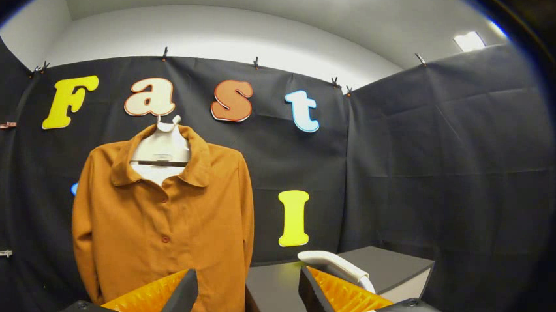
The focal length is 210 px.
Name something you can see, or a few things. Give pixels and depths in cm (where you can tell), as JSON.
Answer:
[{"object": "bench", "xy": [285, 292], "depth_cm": 37.9}, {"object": "hanger", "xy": [161, 150]}]

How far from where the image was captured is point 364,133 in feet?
3.963

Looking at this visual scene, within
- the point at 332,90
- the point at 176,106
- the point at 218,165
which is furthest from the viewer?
the point at 332,90

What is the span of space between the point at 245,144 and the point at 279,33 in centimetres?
107.2

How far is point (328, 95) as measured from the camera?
50.07 inches

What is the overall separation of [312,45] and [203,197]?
1.559 metres

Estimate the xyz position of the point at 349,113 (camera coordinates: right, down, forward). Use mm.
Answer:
(459, -317, 1297)

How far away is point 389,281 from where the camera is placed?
37.0 cm

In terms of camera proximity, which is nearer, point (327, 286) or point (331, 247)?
point (327, 286)

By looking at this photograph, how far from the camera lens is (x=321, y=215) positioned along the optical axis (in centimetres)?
105.3

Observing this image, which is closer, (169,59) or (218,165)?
(218,165)

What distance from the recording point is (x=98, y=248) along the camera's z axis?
276 millimetres

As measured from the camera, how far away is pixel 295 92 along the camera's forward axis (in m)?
1.163

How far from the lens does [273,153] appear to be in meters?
1.020

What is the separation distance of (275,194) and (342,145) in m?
0.539

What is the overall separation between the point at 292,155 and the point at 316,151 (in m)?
0.148

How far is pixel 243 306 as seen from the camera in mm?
357

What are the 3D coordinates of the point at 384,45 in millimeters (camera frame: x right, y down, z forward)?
(1226, -1459, 1866)
